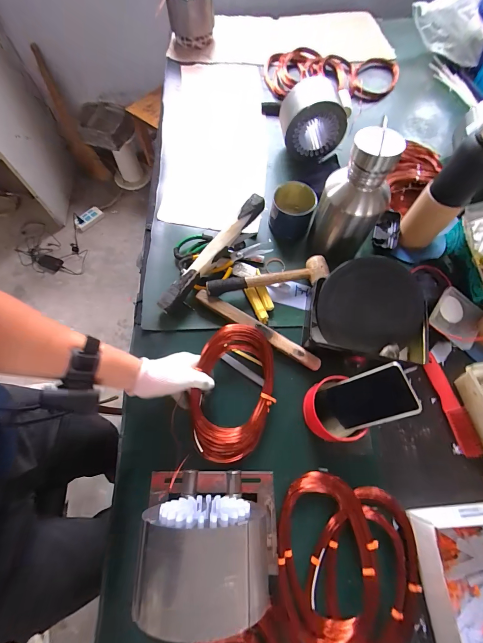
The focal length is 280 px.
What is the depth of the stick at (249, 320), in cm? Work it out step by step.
Opposite edges: (196, 293), (320, 366)
Real size ≈ 29.0 cm
Apparent size = √((320 − 196)² + (366 − 293)²) = 144 px
Depth = focal length × real size ÷ apparent size = 280 × 29.0 ÷ 144 = 56.4 cm
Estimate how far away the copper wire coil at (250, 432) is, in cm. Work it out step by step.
Opposite edges: (252, 327), (211, 461)
Real size ≈ 25.8 cm
Apparent size = √((252 − 211)² + (461 − 327)²) = 140 px
Depth = focal length × real size ÷ apparent size = 280 × 25.8 ÷ 140 = 51.6 cm
